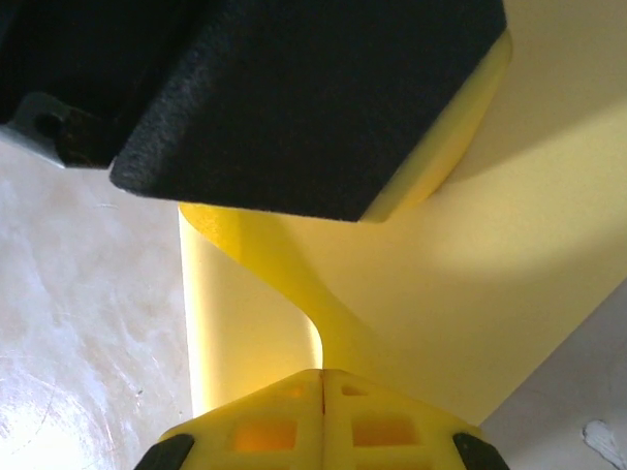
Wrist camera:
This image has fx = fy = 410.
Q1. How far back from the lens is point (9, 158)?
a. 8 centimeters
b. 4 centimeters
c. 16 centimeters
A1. c.

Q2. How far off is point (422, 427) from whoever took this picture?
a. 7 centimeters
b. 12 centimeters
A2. a.

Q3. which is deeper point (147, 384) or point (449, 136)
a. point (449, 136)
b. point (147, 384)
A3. b.

